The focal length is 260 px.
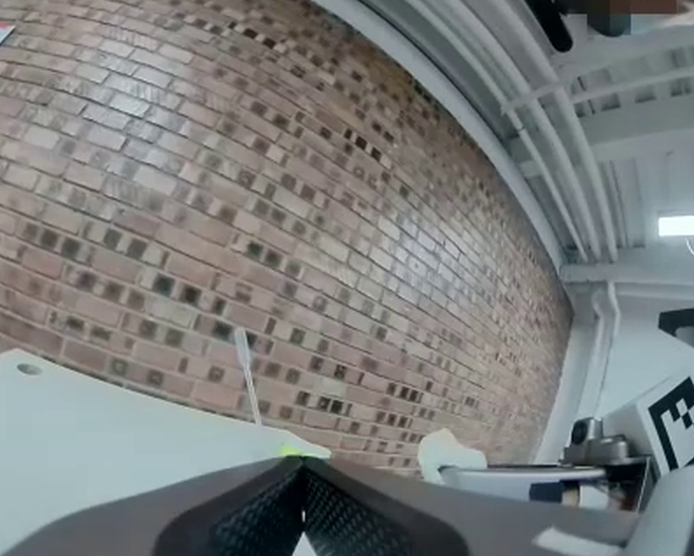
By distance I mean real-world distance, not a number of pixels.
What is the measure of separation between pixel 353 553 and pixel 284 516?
2.8cm

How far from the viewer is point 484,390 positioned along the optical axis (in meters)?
1.386

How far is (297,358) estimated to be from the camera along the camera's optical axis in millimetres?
758

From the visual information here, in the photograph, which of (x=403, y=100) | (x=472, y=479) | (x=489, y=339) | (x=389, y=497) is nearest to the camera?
(x=389, y=497)

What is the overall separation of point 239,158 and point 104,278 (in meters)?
0.487

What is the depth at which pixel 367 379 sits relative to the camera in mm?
904

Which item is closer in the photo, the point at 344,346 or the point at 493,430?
the point at 344,346

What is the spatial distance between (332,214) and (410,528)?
860 mm

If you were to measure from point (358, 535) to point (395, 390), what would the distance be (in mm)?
1008

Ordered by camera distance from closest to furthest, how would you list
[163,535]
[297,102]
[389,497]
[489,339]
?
[163,535]
[389,497]
[297,102]
[489,339]

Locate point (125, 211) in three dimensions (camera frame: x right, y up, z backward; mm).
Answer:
(-538, 191, -522)

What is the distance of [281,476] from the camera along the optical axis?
0.255 ft

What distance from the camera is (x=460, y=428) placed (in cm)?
125.2

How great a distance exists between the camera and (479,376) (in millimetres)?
1346

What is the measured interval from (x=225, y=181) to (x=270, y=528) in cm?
77.4

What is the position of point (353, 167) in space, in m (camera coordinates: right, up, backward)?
(0.028, 0.388, -0.927)

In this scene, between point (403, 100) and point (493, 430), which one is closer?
point (403, 100)

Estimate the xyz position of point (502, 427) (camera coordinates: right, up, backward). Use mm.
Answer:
(1116, -970, -1567)

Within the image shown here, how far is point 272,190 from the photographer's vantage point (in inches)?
29.65

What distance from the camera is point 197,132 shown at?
0.638m

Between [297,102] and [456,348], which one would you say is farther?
[456,348]

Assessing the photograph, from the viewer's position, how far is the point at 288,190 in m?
0.782

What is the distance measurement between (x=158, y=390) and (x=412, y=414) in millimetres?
975
